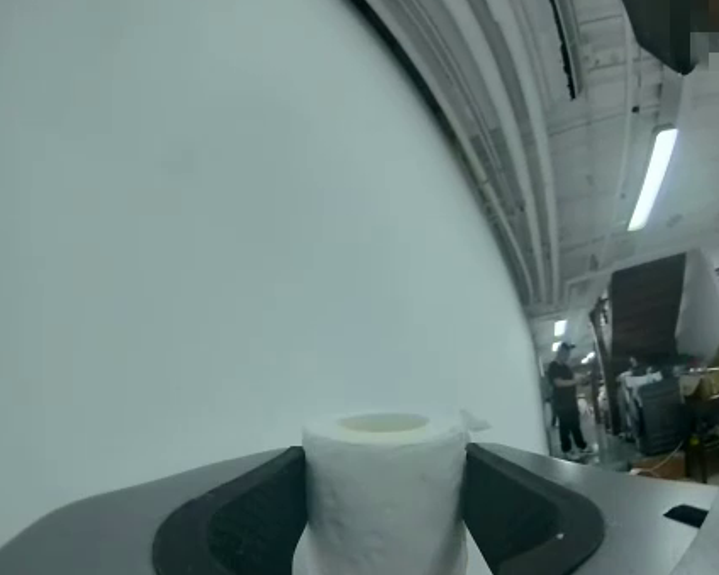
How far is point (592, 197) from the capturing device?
182.0 cm

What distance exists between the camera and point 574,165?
1.60 m

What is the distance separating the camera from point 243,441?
0.11 m

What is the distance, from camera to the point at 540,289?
296.7cm

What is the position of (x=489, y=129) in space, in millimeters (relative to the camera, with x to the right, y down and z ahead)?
(713, -917, 1264)

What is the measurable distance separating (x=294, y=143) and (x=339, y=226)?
0.09m

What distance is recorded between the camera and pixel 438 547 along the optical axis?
59 millimetres

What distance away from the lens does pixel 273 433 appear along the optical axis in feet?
0.41

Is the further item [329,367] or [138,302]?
[329,367]

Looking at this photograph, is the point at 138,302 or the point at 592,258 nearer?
the point at 138,302

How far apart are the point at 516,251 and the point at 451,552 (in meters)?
2.61

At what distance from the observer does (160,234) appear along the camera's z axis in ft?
0.37

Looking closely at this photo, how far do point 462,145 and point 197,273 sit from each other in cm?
154.4

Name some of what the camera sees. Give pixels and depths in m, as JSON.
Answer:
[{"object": "roll", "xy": [380, 543], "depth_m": 0.058}]

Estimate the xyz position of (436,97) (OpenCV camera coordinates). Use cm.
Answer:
(34.2, -89.8, 104.9)

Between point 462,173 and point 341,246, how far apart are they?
4.628 ft

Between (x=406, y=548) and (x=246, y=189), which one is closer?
(x=406, y=548)

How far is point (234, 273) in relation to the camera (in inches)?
5.56
